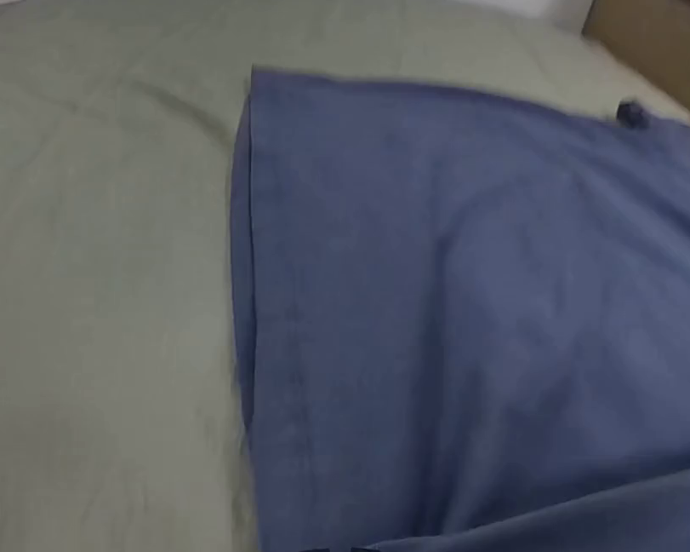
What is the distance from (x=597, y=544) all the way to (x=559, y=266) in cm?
17.6

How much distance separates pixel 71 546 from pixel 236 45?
52.0 cm

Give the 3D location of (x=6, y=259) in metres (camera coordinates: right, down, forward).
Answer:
(-0.192, -0.016, 0.234)

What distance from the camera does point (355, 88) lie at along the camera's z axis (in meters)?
0.44

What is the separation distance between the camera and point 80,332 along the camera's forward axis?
205 mm

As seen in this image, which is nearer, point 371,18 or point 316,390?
point 316,390

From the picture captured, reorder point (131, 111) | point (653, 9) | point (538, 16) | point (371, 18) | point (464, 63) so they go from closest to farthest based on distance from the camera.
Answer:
point (131, 111)
point (464, 63)
point (371, 18)
point (653, 9)
point (538, 16)

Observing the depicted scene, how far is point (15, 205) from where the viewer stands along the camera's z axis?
26.9cm

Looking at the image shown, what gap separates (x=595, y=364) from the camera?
0.23 m

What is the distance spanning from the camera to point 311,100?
407 mm

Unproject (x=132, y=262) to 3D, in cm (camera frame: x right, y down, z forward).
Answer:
(-11.3, -0.9, 24.2)

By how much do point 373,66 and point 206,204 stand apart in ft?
1.01

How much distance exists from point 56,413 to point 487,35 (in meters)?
0.80

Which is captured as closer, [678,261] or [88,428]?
[88,428]

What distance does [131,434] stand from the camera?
17.2cm

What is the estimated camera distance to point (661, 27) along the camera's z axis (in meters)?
0.79

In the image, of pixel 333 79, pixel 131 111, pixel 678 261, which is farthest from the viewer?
pixel 333 79

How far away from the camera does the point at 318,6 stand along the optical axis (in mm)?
701

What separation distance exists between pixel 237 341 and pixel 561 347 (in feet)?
0.52

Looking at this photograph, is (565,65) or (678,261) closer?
(678,261)

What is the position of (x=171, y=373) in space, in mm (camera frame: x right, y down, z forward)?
(-75, 41, 196)

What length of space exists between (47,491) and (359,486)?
0.12 metres

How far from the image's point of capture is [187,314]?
22.1 cm
